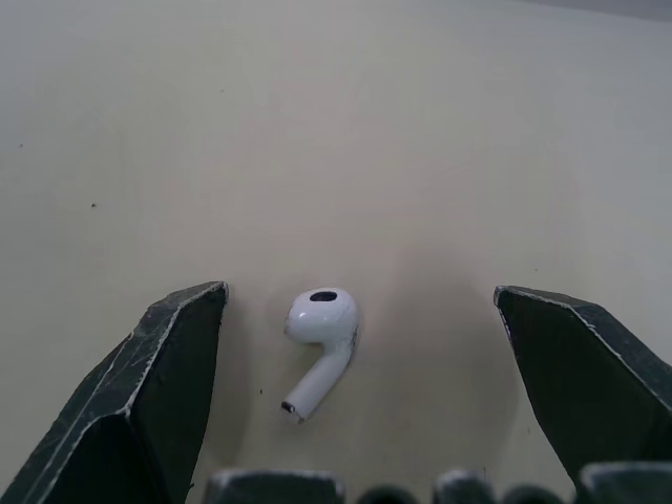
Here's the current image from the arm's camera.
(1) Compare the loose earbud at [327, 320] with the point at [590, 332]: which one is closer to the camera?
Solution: the point at [590, 332]
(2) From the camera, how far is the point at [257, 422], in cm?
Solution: 9.3 cm
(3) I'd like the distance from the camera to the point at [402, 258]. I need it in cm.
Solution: 11.3 cm
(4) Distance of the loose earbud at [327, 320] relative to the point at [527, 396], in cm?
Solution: 4.8 cm
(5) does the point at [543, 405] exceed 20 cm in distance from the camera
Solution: no
